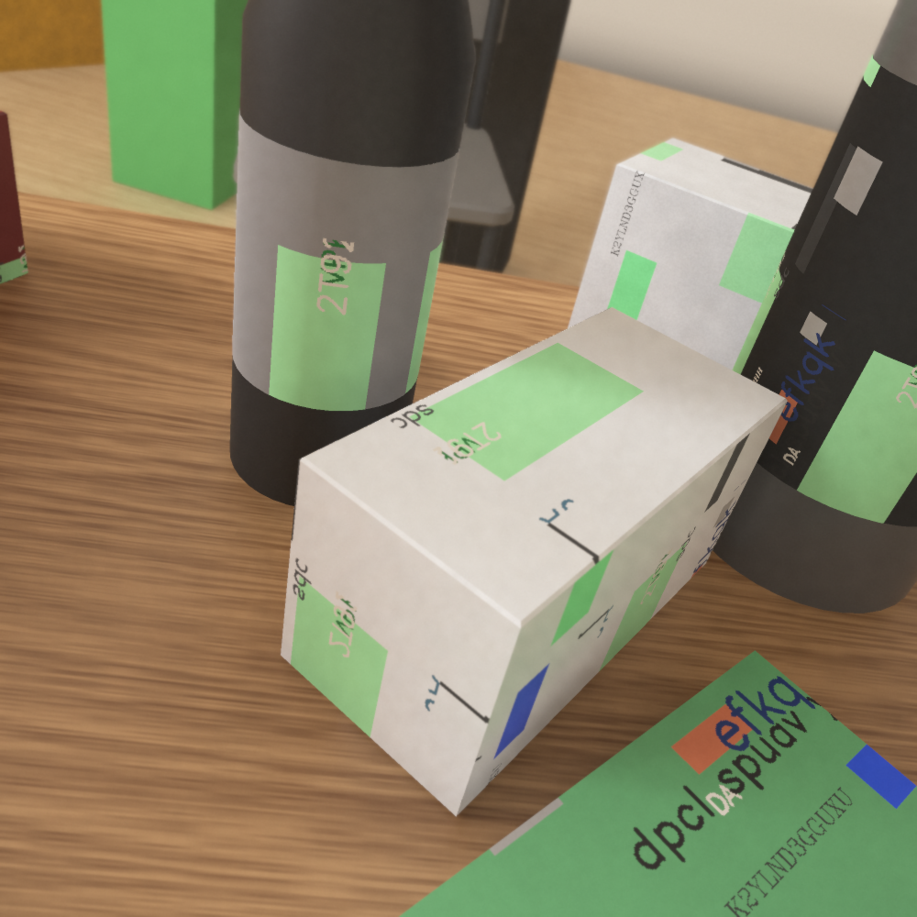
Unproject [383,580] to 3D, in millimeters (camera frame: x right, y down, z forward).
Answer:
(-16, 27, 189)

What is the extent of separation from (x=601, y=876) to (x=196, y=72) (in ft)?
7.20

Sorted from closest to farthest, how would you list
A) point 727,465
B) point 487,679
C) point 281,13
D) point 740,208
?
1. point 487,679
2. point 281,13
3. point 727,465
4. point 740,208

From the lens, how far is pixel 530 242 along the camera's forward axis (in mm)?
2445

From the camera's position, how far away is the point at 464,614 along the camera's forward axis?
175 millimetres

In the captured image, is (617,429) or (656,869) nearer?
(656,869)

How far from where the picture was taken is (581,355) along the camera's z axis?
25.2 cm

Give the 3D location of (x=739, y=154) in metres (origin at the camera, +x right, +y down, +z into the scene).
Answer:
(1.161, -1.255, 3.567)

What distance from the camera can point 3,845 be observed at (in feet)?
0.60

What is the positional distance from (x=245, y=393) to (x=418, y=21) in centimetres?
11.9

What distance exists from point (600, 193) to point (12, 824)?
9.541 feet

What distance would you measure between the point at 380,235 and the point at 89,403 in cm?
13.9

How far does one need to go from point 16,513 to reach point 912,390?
26.1cm

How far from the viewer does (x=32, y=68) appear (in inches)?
110.23

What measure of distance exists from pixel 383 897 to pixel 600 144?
3432mm

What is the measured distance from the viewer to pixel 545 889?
0.17 m

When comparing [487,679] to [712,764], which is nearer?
[487,679]

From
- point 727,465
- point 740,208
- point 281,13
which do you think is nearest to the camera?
point 281,13

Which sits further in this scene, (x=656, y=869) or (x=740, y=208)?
(x=740, y=208)

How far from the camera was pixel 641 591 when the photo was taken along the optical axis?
23.6cm

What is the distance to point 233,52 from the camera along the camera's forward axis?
81.79 inches

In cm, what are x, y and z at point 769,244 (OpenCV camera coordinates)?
(12.0, -8.2, 33.2)

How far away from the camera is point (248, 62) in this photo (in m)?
0.21
